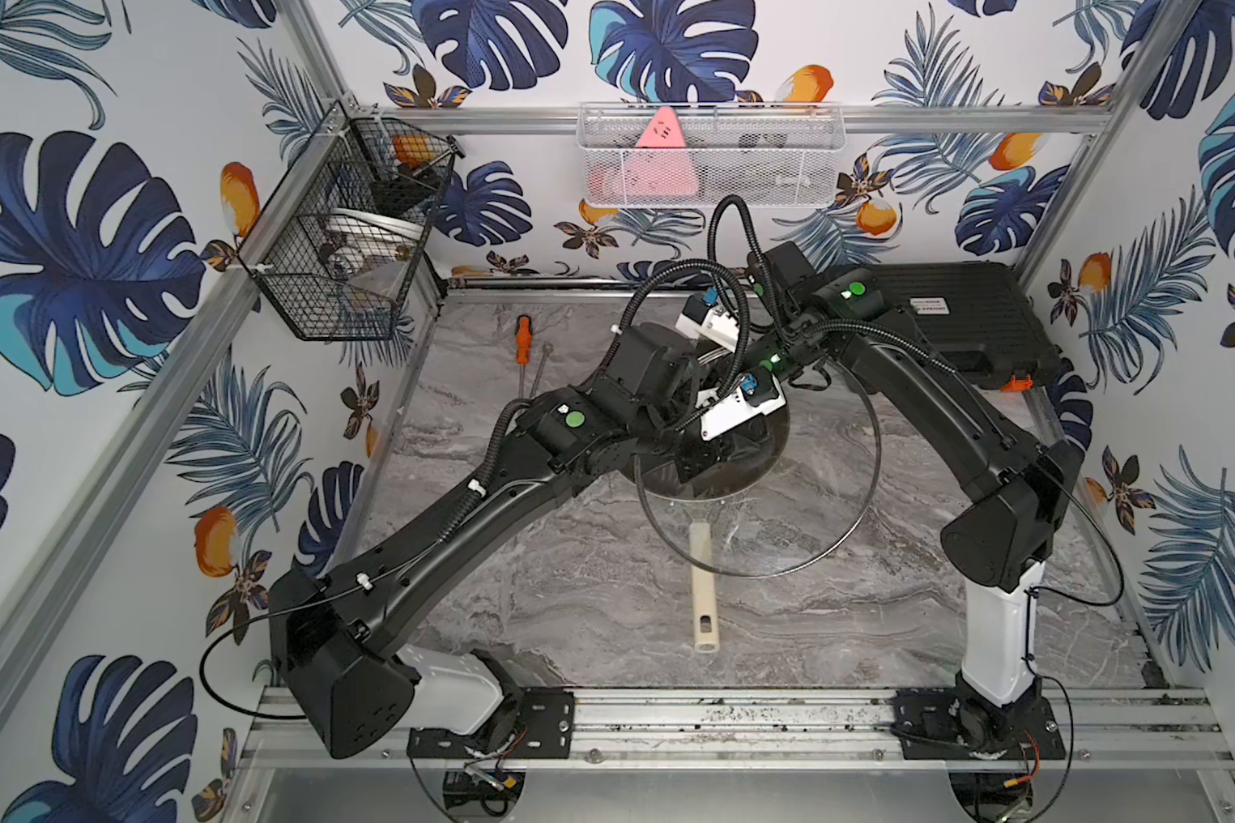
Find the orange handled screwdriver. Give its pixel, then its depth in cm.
(524, 337), 115.0 cm
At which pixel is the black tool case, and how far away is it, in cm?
(985, 310), 112.1 cm
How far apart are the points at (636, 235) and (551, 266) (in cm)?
21.8
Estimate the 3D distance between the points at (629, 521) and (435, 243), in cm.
70.9
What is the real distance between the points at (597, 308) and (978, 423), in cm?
84.3
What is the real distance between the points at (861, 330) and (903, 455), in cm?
52.9
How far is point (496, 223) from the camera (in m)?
1.149
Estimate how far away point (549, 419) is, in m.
0.511
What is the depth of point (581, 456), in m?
0.489
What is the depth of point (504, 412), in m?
0.500
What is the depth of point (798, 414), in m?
1.071
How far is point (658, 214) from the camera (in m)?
1.118
